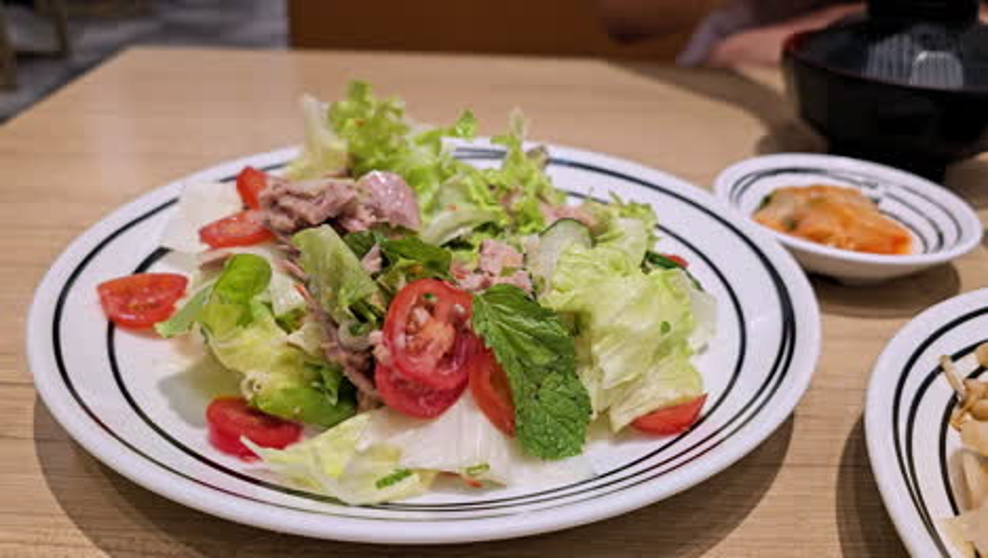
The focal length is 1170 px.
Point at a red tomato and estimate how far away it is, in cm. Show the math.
Location: (429, 335)
Edges: (423, 280), (438, 389)
Size in pixels = √((438 - 423)² + (389 - 280)²) = 110 px
Real size ≈ 3.3 cm
Distance from the camera = focal length × real size / size in pixels = 1170 × 3.3 / 110 = 35.1 cm
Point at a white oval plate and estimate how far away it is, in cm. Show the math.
Location: (630, 468)
Edges: (41, 392), (813, 354)
Size in pixels = √((813 - 41)² + (392 - 354)²) = 773 px
Real size ≈ 23.9 cm
Distance from the camera = focal length × real size / size in pixels = 1170 × 23.9 / 773 = 36.2 cm
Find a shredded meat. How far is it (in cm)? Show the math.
Location: (338, 203)
Edges: (262, 206), (416, 201)
Size in pixels = √((416 - 262)² + (206 - 201)²) = 154 px
Real size ≈ 5.3 cm
Distance from the camera = focal length × real size / size in pixels = 1170 × 5.3 / 154 = 40.3 cm
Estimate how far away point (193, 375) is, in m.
0.383
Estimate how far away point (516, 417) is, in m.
0.348
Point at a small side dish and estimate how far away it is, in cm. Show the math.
Location: (832, 218)
Edges: (763, 201), (910, 237)
Size in pixels = √((910 - 763)² + (237 - 201)²) = 151 px
Real size ≈ 6.2 cm
Distance from the camera = focal length × real size / size in pixels = 1170 × 6.2 / 151 = 48.0 cm
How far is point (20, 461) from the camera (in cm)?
35.6
